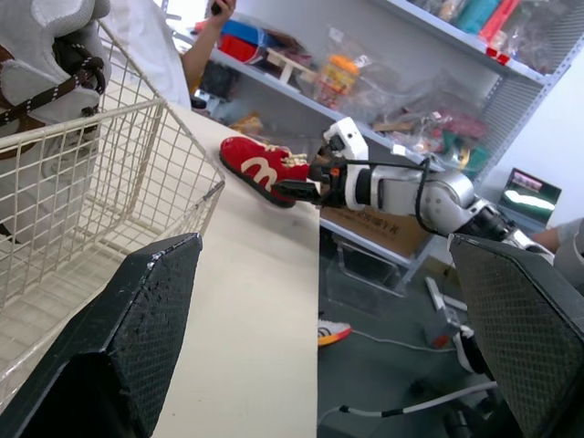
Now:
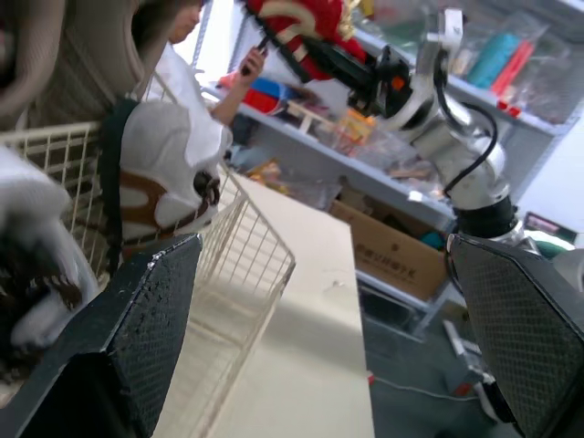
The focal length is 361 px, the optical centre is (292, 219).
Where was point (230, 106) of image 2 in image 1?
[201, 50]
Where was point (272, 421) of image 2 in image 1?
[198, 351]
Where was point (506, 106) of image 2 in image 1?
[496, 53]
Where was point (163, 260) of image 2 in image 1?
on the gripper
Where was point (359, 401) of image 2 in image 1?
[304, 335]
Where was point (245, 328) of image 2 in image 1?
hidden
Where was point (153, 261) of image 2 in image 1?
on the gripper
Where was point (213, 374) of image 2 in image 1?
hidden
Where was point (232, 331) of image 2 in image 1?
hidden
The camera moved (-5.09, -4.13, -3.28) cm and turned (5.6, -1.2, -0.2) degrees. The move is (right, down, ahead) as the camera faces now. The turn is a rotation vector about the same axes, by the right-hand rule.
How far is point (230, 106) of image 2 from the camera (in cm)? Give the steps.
Same point in image 1: (201, 50)
Lens distortion: small
With the camera's turn undone = (201, 50) rotated by (-5.6, 1.2, 0.2) degrees = (213, 92)
Parallax in x = 213 - 230 = -17 px
Pixels from centre = 213 - 292 = -79 px
Depth = (focal length * move right - pixels from centre * move ahead) / parallax = (361 * (-5.09) - (-79) * (-3.28)) / (-17) = (-1837.49 - 259.12) / (-17) = -2096.61 / (-17) = 123.3 cm
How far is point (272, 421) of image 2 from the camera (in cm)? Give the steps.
Same point in image 1: (198, 351)
Lens distortion: small
With the camera's turn undone = (198, 351) rotated by (-5.6, 1.2, 0.2) degrees = (202, 391)
Parallax in x = 202 - 272 = -70 px
Pixels from centre = 202 - 292 = -90 px
Depth = (focal length * move right - pixels from centre * move ahead) / parallax = (361 * (-5.09) - (-90) * (-3.28)) / (-70) = (-1837.49 - 295.2) / (-70) = -2132.69 / (-70) = 30.5 cm
